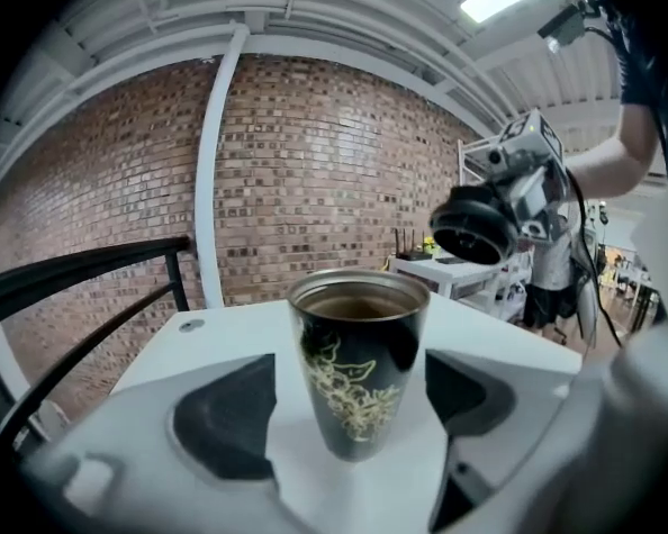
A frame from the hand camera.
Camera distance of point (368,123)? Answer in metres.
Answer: Along the camera's viewing axis, point (368,123) is 1.032 m out.
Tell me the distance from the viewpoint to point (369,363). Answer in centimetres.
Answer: The z-distance from the camera to point (369,363) is 6.0 cm.
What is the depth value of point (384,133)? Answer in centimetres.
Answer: Seen from the camera, point (384,133) lies at a depth of 108.5 cm.
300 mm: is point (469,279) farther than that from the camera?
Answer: Yes.
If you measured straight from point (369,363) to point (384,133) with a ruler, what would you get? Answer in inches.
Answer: The direct distance between point (369,363) and point (384,133) works out to 60.3 in.
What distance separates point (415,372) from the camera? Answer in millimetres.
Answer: Seen from the camera, point (415,372) lies at a depth of 220 mm.
